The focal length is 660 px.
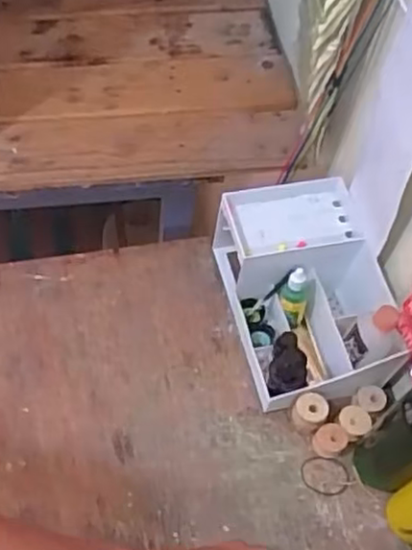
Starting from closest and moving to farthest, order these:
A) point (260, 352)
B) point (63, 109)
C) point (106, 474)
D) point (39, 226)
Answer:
point (106, 474)
point (260, 352)
point (63, 109)
point (39, 226)

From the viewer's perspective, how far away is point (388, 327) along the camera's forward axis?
0.659 meters

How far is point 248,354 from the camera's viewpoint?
748mm

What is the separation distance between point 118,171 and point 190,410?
0.942 ft

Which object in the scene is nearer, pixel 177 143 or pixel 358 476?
pixel 358 476

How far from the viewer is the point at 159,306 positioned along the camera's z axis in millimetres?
786

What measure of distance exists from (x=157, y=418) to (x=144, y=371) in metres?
0.058

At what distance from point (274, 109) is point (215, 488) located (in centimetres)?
47.4

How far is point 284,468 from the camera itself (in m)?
0.690

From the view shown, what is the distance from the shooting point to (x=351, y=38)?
0.707 m

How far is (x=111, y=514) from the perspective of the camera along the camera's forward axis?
0.646 meters

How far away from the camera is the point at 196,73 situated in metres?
0.871

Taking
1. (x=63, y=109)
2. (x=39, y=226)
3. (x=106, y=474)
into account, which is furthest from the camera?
(x=39, y=226)

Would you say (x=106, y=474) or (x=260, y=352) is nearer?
(x=106, y=474)

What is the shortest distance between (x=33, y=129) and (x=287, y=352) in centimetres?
40.3

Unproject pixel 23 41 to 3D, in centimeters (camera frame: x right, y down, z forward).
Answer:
(-23.3, -29.0, 87.5)

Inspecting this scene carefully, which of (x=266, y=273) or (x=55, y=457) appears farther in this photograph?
(x=266, y=273)

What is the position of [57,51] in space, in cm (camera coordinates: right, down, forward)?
(-19.1, -28.0, 88.2)

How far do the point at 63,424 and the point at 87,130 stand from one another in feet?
1.143

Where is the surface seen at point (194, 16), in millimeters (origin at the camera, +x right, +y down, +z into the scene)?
(-18, -335, 934)

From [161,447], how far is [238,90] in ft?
1.498

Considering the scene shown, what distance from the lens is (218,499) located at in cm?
66.3

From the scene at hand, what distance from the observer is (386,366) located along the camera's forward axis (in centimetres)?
68.6
